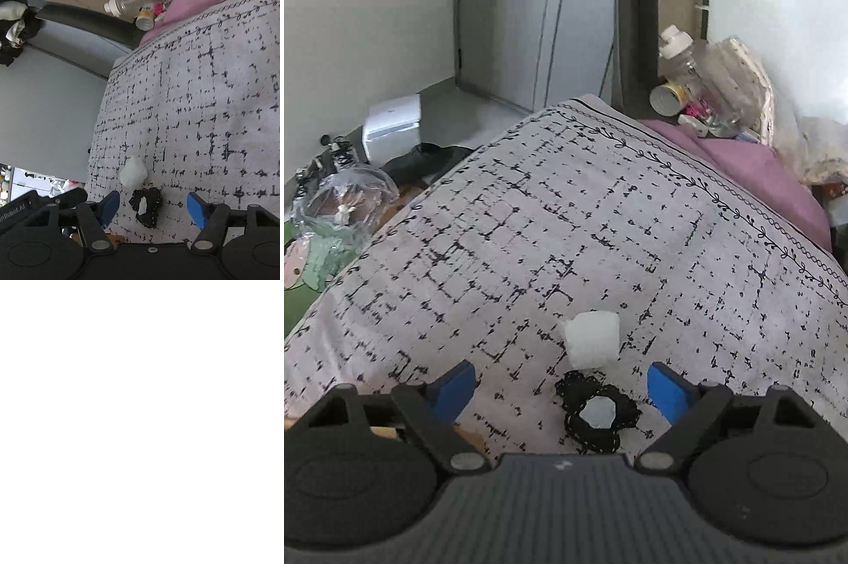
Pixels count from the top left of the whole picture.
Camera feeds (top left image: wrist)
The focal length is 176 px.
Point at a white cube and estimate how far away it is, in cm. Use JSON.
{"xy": [134, 174], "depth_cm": 25.6}
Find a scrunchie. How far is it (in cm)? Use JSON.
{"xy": [146, 208], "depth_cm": 22.2}
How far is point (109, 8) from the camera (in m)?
0.394
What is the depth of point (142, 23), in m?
0.452
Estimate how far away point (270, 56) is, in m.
0.144
